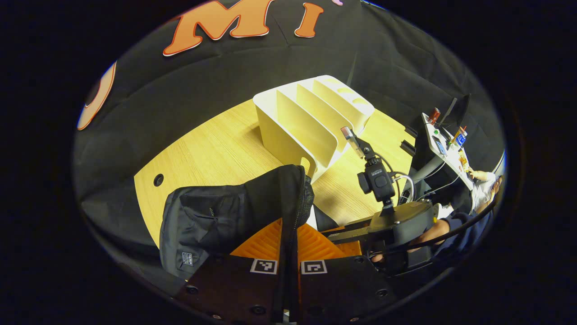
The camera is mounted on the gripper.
- For pixel (393, 92) and the schoolbag at (234, 212), whose distance to the camera is larger?
= pixel (393, 92)
- Checking: how far is the schoolbag at (234, 212) from pixel (320, 85) in inches? Digits only.
= 20.2
- Estimate the distance that separates pixel (393, 92) and pixel (379, 209). Report lengths in inches. Digits only.
= 44.9
- Check whether the distance from the camera to pixel (379, 209) exceeds 10 inches. Write 1 for yes and 0 for no.
= 1
- In terms of distance from the camera, does pixel (339, 119) exceed pixel (392, 111)? Write 1 for yes and 0 for no.
= 0
